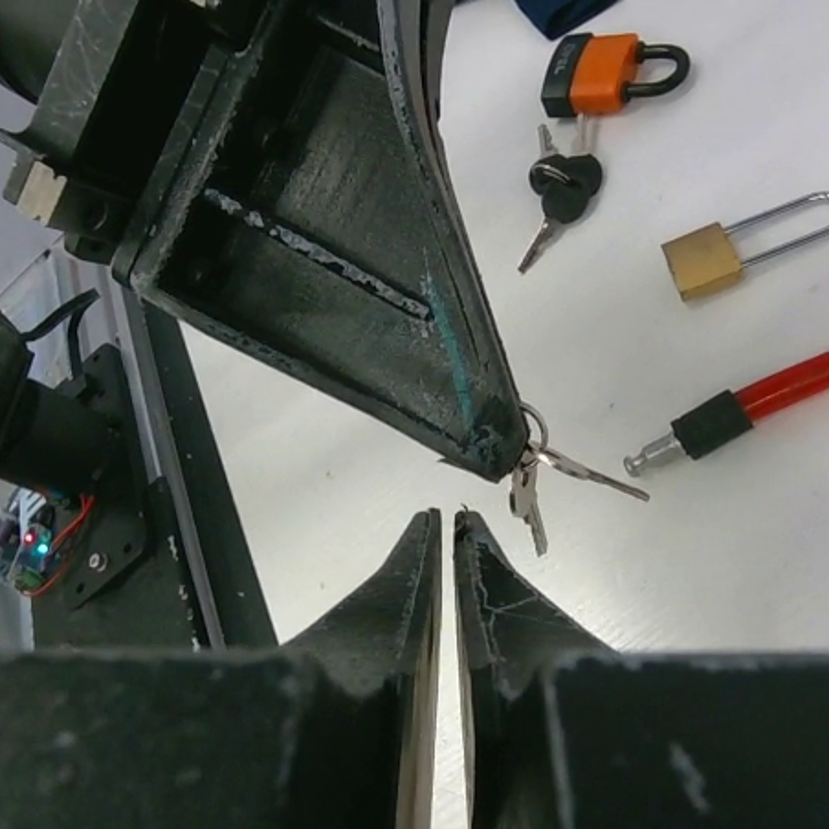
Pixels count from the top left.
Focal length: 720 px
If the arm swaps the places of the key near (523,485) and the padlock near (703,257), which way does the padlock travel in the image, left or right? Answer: left
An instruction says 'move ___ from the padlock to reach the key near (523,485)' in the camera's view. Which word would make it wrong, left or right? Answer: right
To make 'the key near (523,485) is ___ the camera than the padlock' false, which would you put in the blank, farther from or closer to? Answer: farther from
